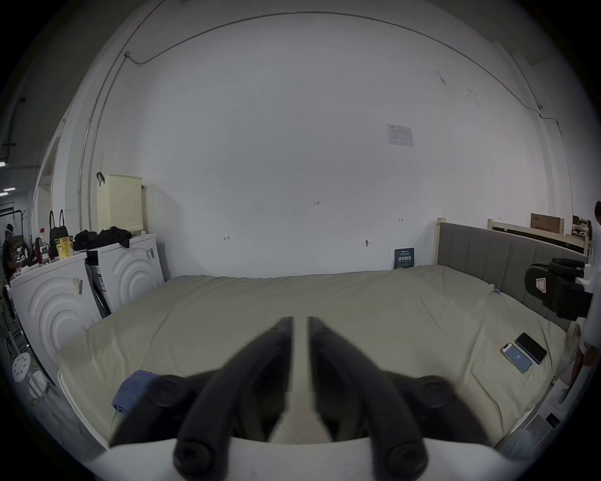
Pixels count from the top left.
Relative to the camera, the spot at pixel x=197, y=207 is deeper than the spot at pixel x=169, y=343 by 72 cm.
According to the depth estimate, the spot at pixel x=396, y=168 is 108 cm from the camera.
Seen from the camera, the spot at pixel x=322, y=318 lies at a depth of 64 cm.
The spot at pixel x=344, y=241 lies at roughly 118 cm from the camera.
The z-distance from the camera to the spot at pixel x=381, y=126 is 103 cm.
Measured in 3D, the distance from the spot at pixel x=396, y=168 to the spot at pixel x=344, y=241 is 66 cm.
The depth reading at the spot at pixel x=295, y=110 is 103 cm.
